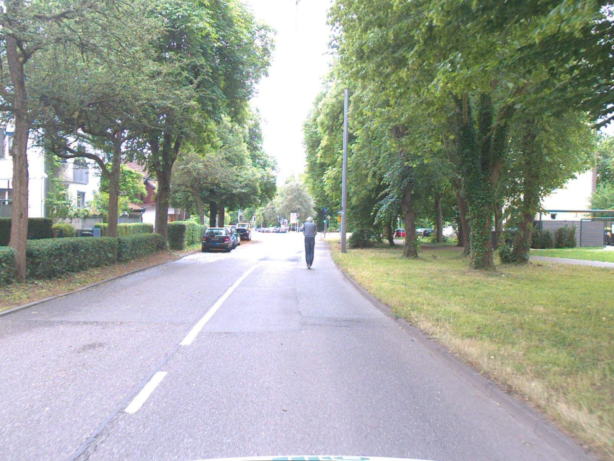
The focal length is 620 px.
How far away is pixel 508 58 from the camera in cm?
663

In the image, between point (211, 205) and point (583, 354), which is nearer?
point (583, 354)

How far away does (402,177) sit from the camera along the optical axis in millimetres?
29792

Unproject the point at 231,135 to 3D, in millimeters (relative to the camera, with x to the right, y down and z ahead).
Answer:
(-7072, -8459, 57875)

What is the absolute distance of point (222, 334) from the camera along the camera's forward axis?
9.06 meters

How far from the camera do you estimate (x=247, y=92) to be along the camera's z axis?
104 ft

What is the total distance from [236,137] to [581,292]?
48648 mm

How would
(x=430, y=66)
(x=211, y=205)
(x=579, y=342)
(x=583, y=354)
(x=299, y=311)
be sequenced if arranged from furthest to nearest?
(x=211, y=205), (x=299, y=311), (x=430, y=66), (x=579, y=342), (x=583, y=354)

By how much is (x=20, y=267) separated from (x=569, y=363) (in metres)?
11.1

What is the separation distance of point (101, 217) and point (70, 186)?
2.68 meters

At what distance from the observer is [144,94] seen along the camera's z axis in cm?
1956

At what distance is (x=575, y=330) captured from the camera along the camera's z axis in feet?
29.6

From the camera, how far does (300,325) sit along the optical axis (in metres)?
9.84

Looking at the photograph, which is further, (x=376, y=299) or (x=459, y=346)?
(x=376, y=299)

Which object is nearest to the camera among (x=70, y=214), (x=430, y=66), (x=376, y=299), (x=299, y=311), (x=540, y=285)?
(x=430, y=66)

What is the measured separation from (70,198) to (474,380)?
3548cm

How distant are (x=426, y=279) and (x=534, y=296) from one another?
419 cm

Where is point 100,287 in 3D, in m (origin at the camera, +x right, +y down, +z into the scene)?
(-5.22, 1.37, 15.51)

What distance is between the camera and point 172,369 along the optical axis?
22.2 feet

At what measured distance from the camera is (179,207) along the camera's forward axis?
60.6m

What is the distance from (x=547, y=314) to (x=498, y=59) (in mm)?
5935

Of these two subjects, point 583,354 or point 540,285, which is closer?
point 583,354

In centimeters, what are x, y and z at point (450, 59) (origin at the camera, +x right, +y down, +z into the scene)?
(173, -197, 754)
